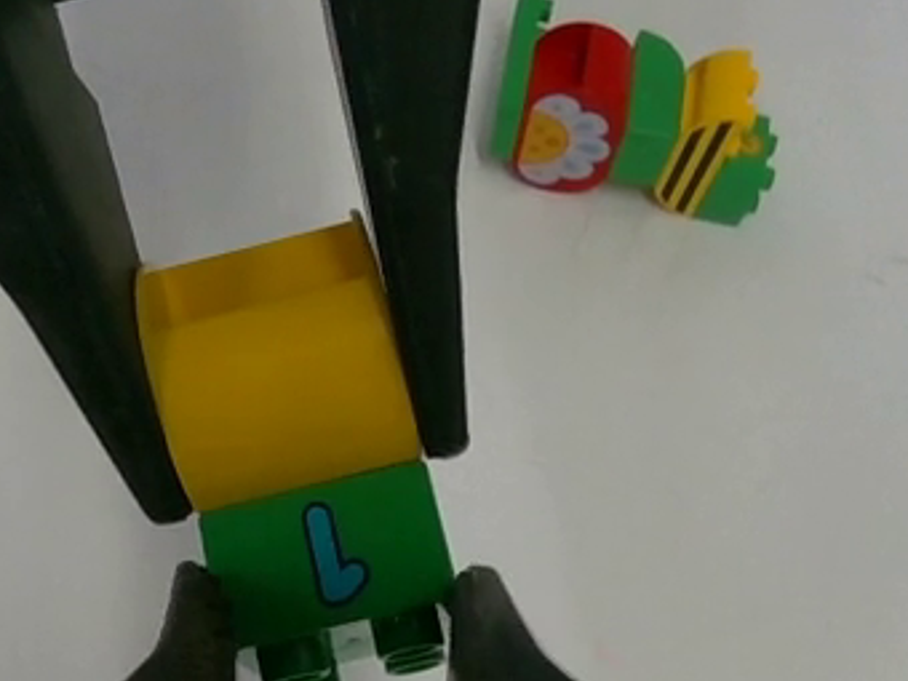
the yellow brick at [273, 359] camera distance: 135 millimeters
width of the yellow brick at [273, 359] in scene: 31 millimeters
